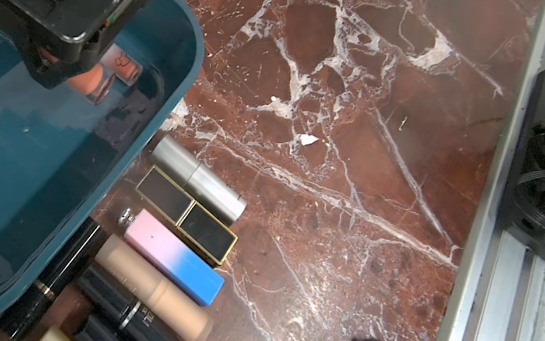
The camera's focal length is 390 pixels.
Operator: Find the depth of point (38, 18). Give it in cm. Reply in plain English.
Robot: Point (38, 18) sits 11.4 centimetres from the camera.
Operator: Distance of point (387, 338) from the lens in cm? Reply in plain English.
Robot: From the look of it, point (387, 338) is 32.6 centimetres from the camera.
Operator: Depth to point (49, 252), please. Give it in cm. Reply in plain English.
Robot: Point (49, 252) is at a depth of 17.8 centimetres.
